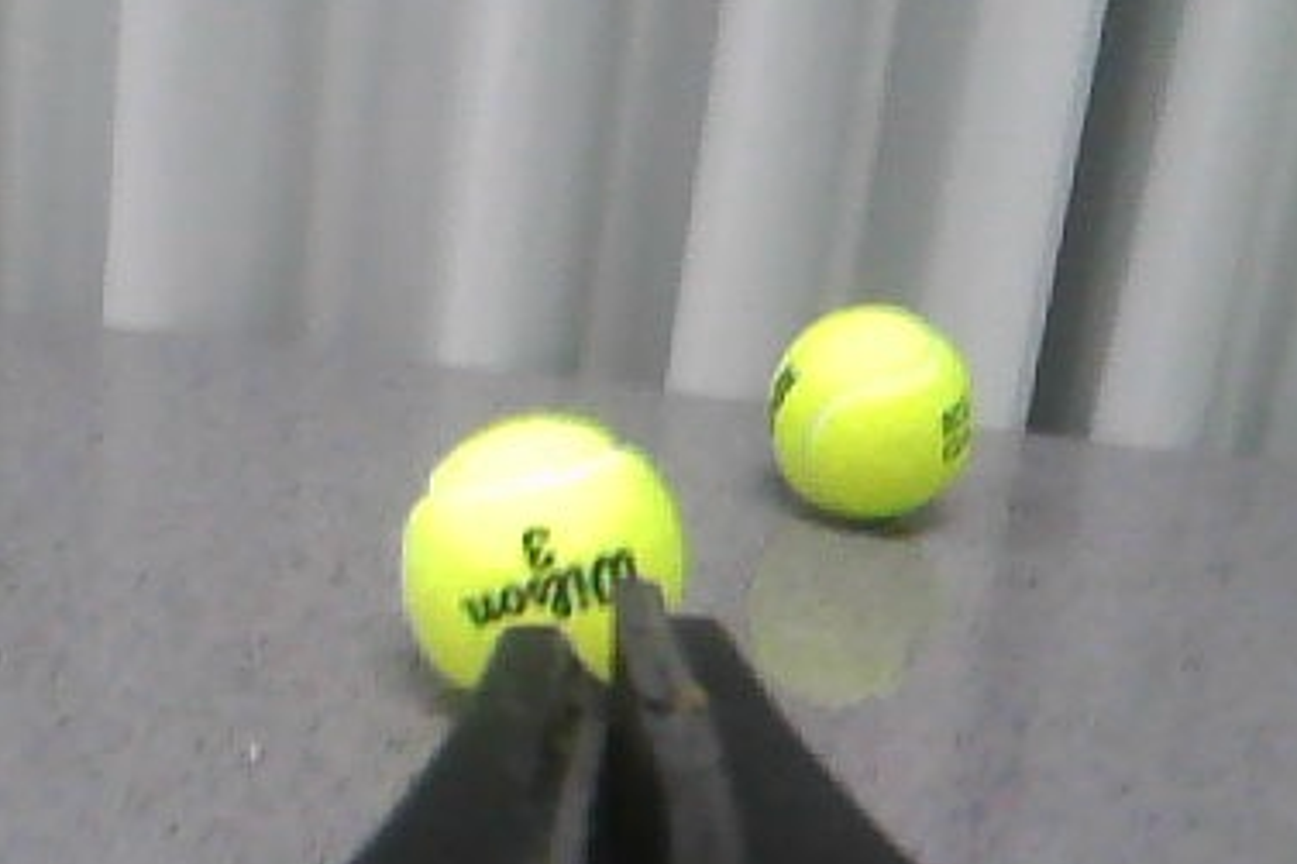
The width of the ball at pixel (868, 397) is 6 cm.
